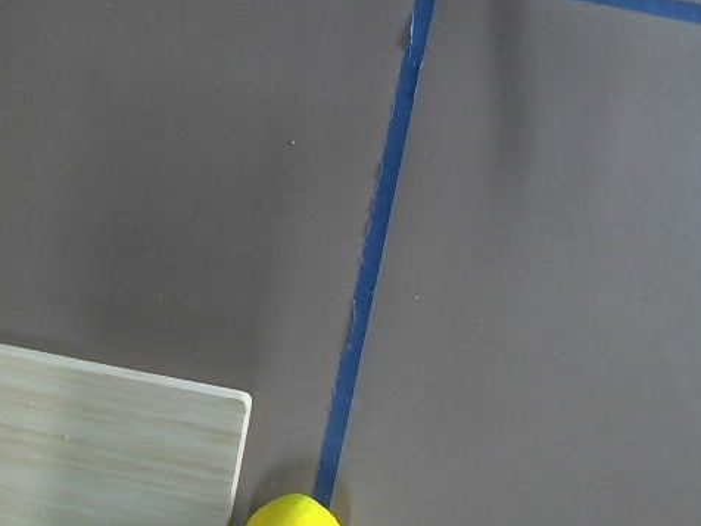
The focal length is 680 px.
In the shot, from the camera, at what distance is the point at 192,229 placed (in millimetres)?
352

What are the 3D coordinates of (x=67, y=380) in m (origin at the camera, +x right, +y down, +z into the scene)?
(-0.143, 0.059, 0.345)

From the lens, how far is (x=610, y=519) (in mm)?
358

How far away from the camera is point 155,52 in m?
0.348

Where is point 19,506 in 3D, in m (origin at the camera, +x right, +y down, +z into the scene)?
(-0.167, 0.123, 0.347)

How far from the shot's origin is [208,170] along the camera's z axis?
1.149 feet

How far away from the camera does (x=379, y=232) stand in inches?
13.82

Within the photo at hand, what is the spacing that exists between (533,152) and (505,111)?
2.6 cm

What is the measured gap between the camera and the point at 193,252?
13.88 inches

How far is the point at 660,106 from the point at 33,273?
335 millimetres

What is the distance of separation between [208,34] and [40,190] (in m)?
0.119

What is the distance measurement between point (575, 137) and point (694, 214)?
0.238ft

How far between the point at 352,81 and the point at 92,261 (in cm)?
16.4

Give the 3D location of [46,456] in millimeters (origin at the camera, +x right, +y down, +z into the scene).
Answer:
(-153, 97, 346)

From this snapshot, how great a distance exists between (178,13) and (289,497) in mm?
253

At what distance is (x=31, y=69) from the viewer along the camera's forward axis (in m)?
0.349

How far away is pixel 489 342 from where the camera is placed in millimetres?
354

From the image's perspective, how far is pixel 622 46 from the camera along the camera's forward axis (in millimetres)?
345
